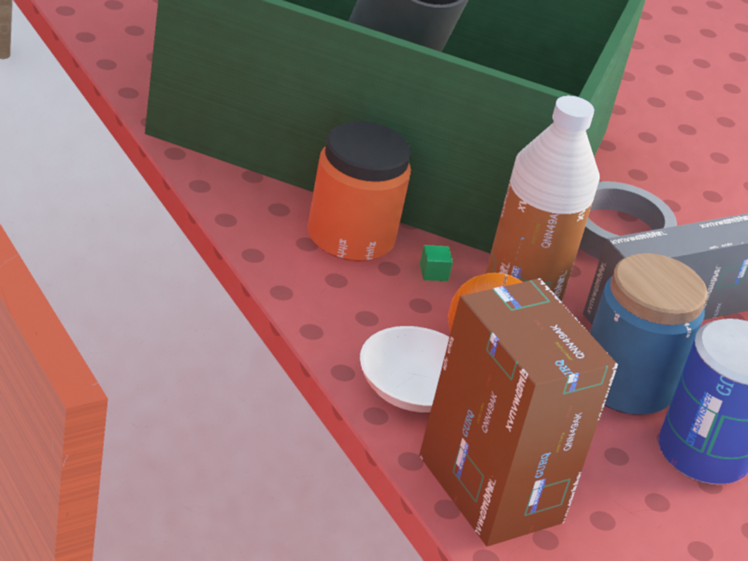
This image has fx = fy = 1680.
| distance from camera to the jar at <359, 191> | 4.5 ft |
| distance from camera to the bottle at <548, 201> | 4.3 ft |
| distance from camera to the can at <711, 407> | 4.0 ft |
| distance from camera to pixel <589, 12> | 5.2 ft |
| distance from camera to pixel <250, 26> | 4.7 ft |
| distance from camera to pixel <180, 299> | 7.9 ft |
